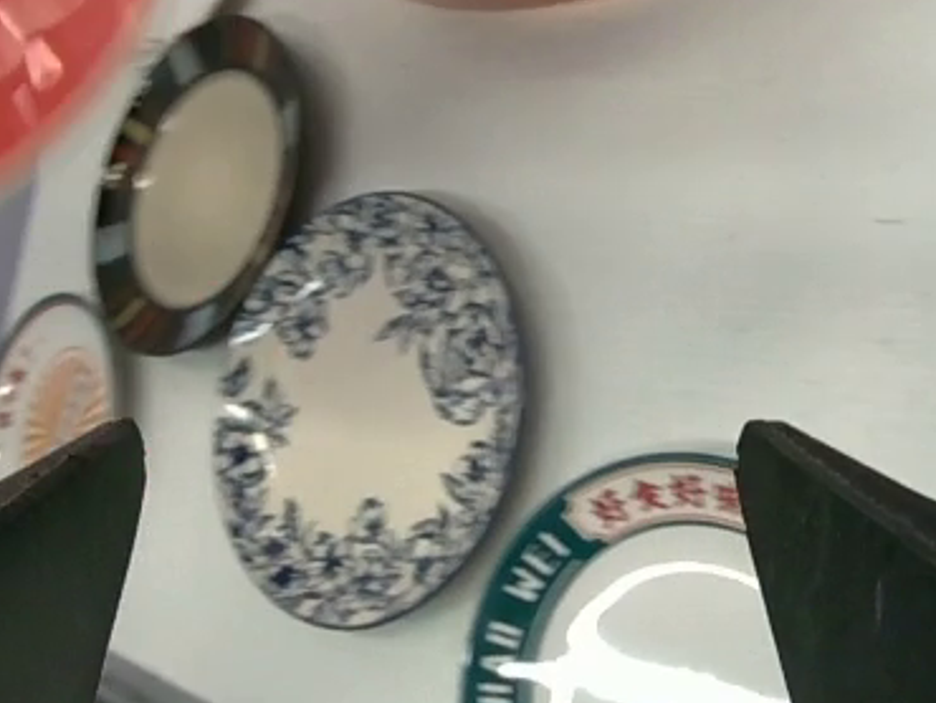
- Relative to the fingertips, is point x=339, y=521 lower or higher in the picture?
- lower
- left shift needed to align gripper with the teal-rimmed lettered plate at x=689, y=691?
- no
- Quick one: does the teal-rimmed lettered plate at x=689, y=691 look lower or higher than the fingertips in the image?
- lower
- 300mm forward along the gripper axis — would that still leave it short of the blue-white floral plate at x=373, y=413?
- no
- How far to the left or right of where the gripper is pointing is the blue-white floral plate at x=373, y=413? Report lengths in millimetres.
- left by 34mm
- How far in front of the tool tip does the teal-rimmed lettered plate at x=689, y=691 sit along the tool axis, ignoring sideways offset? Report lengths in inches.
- 1.9in
